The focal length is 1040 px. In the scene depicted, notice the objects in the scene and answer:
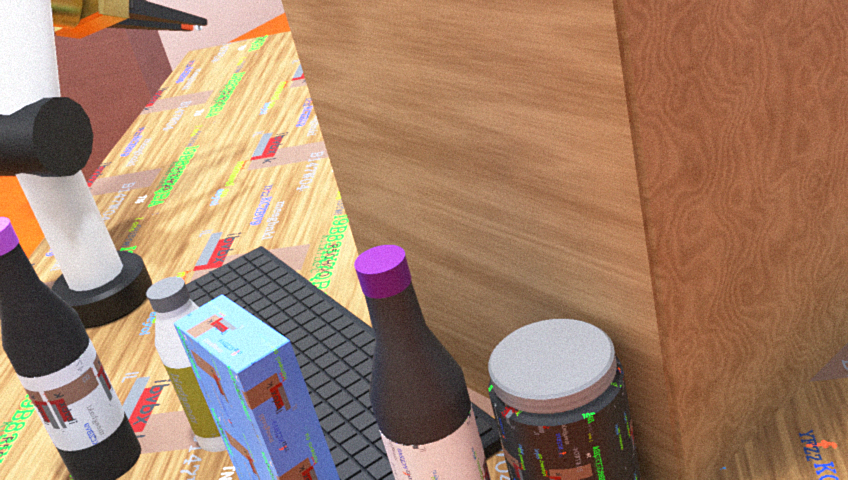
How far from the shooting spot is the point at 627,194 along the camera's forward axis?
0.590 metres

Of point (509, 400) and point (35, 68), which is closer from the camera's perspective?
point (509, 400)

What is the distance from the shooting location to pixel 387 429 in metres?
0.636

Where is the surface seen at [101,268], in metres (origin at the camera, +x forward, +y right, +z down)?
(1.066, -0.329, 0.029)

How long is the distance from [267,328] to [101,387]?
0.243 meters

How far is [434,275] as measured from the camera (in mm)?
802

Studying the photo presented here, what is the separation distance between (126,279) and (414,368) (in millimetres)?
547

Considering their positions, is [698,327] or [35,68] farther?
[35,68]

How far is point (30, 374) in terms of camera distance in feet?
2.607

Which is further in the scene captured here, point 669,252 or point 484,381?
point 484,381

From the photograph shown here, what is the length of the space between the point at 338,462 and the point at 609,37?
399 mm

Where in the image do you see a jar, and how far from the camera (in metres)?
(562,404), 0.619 metres

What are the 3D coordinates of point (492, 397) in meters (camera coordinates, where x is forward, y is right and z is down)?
(0.655, 0.043, 0.099)

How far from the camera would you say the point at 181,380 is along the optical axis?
0.819m

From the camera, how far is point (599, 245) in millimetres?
632

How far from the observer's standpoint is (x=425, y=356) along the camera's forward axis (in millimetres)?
617

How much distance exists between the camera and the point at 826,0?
2.136ft

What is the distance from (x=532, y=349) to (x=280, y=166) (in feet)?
2.352
